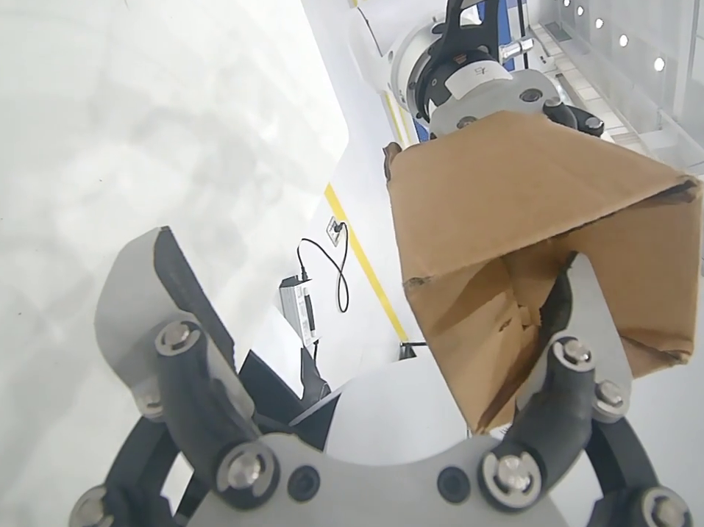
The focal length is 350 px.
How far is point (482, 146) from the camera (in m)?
0.149
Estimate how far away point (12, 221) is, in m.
0.185
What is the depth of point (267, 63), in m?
0.444
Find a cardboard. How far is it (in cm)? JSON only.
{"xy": [493, 204], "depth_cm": 11.2}
